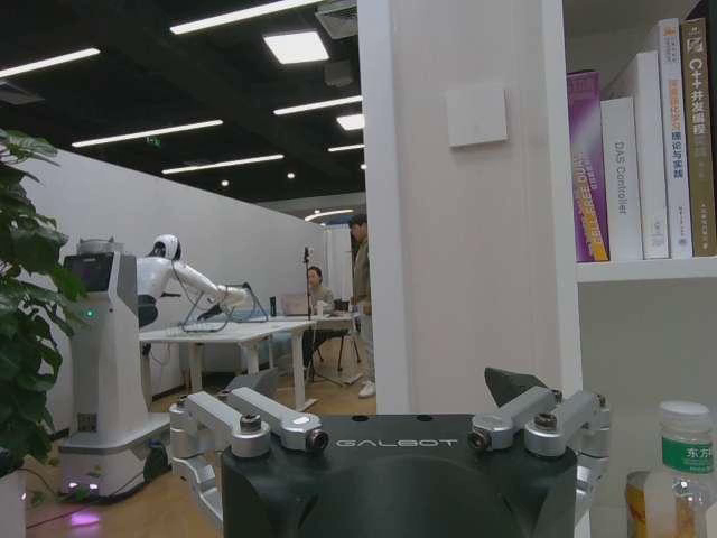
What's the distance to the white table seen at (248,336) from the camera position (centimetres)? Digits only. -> 299.3
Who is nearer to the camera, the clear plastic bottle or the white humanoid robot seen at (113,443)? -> clear plastic bottle
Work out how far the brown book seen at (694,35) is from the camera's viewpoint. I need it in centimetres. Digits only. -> 43.8
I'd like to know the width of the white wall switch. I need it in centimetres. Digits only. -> 8.6
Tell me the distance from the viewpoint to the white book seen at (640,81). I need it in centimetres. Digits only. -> 44.9
